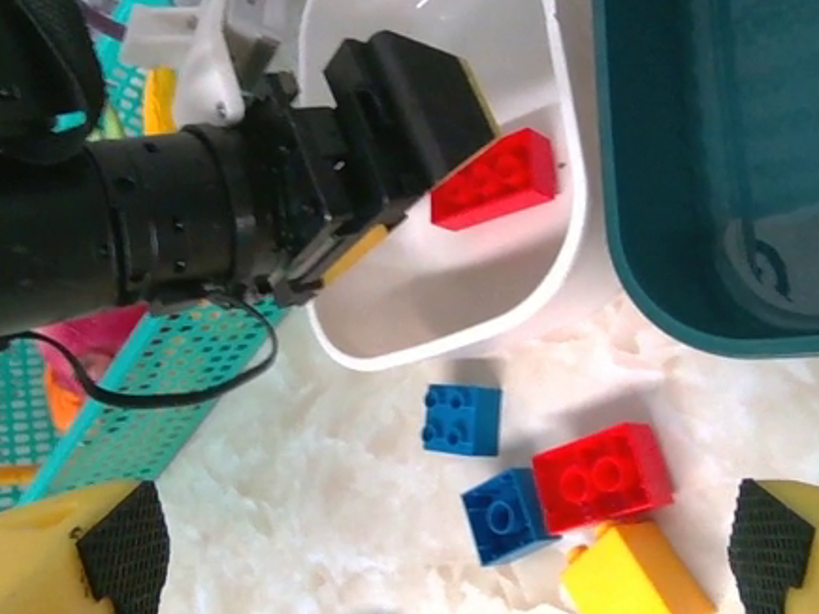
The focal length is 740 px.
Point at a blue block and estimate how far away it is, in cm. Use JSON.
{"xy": [503, 507], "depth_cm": 31.7}
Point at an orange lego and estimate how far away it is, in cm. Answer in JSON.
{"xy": [631, 588], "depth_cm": 25.8}
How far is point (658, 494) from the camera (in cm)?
27.4
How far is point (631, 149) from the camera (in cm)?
26.9
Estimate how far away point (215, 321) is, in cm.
43.6
